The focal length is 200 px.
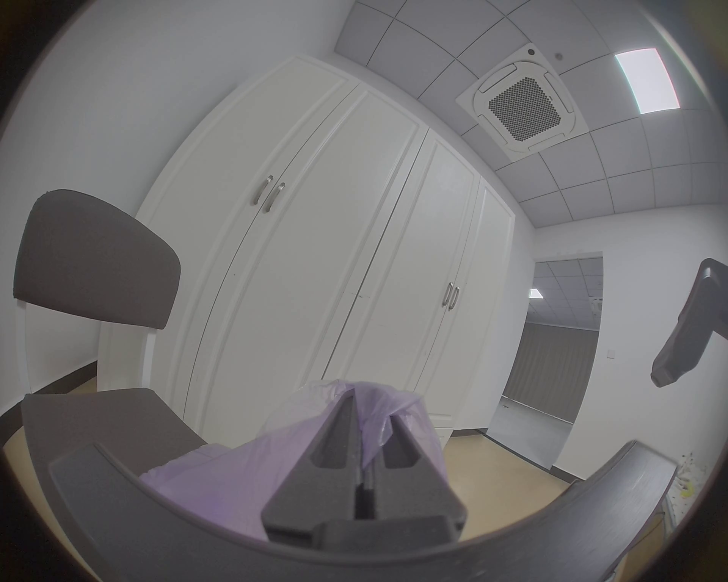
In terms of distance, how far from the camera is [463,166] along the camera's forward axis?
846 mm

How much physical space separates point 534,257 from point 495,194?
199.8cm

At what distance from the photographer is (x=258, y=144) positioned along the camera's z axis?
1.676 ft

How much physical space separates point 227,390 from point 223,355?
0.383 ft

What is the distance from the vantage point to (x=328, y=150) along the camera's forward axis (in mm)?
600

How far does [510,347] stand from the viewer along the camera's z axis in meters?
1.943

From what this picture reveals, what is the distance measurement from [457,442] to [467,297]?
1694 mm

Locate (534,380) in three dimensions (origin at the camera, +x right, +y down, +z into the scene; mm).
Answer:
(5247, 2721, 4457)

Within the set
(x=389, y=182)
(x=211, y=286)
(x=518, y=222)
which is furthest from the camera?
(x=518, y=222)

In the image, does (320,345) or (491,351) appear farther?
(491,351)

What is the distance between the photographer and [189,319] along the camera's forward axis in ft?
1.501

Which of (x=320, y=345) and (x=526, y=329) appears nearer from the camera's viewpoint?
(x=320, y=345)

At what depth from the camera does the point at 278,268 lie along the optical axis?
558mm

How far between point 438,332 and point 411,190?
602 millimetres

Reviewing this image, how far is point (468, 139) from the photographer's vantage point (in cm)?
158.8

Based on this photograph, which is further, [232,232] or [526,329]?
[526,329]

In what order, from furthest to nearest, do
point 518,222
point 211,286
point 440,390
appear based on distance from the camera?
point 518,222 > point 440,390 > point 211,286

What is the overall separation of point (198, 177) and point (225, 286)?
0.369 metres

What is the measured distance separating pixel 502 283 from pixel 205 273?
52.27 inches

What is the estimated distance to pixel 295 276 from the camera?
1.896 ft

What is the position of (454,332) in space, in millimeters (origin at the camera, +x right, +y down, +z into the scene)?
(409, 186, 827)

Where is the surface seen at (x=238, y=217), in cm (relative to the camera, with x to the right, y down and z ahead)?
(-37.5, -22.2, 50.7)

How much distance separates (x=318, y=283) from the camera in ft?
1.983
